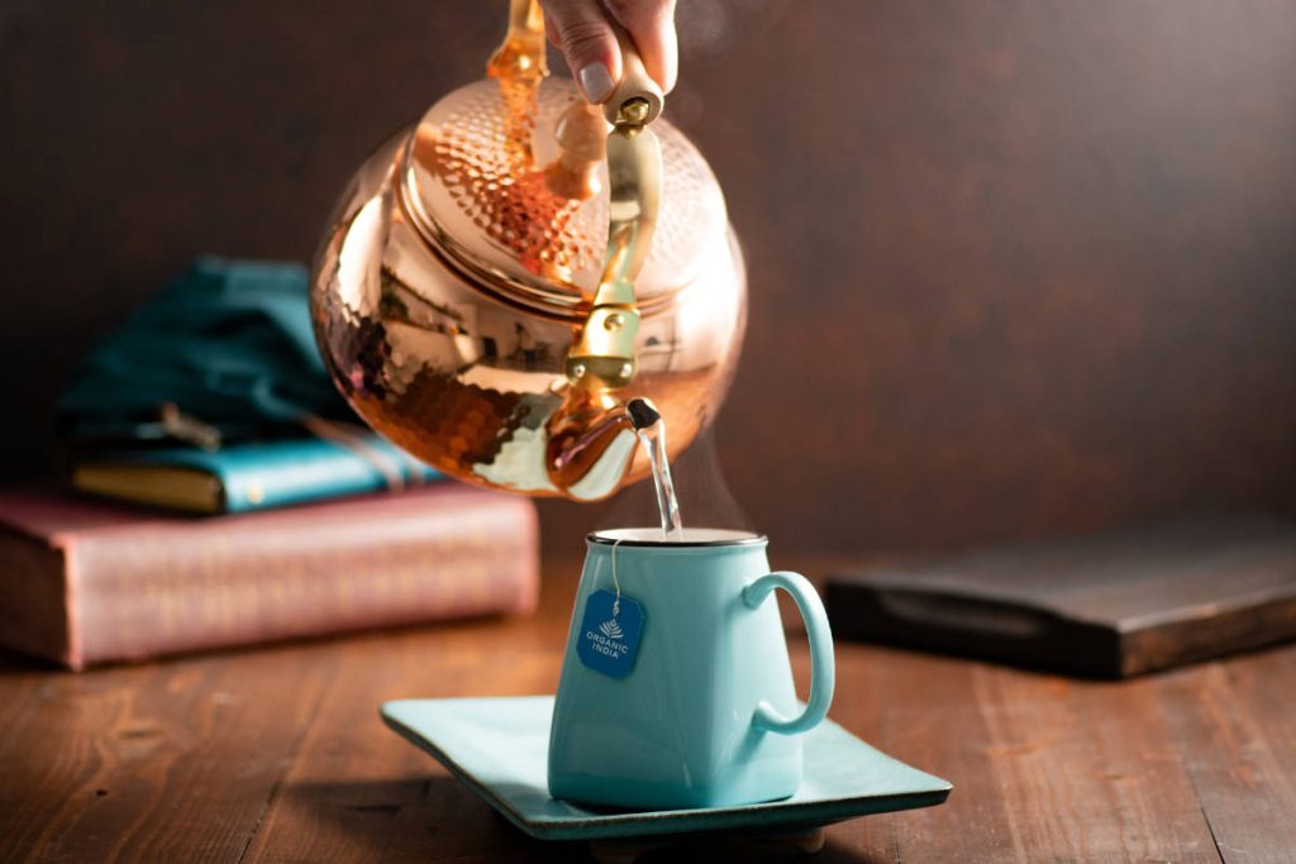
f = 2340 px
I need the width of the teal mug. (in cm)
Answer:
About 8.9cm.
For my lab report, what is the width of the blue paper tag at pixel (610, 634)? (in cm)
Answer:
About 2.7cm.
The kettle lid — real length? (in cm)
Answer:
About 11.8cm.
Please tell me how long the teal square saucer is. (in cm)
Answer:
About 20.1cm.
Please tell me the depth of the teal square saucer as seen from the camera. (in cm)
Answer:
About 80.2cm.
